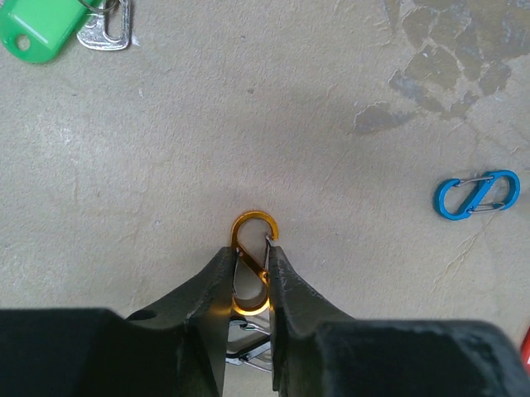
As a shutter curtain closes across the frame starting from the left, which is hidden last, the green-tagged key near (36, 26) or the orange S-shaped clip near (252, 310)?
the orange S-shaped clip
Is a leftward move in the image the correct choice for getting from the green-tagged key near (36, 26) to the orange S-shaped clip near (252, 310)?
no
